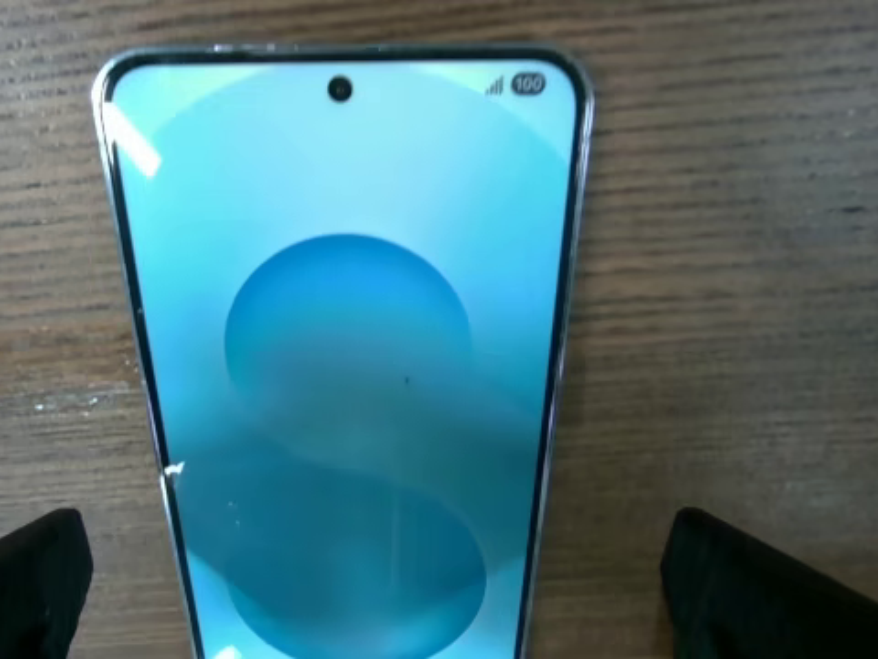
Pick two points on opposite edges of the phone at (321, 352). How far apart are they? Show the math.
Physical size ≈ 7.6 cm
Edges: (139, 352), (562, 352)
Apparent size = 562 - 139 = 423 px
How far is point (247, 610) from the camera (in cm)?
12.8
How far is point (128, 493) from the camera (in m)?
0.121
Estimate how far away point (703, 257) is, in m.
0.103
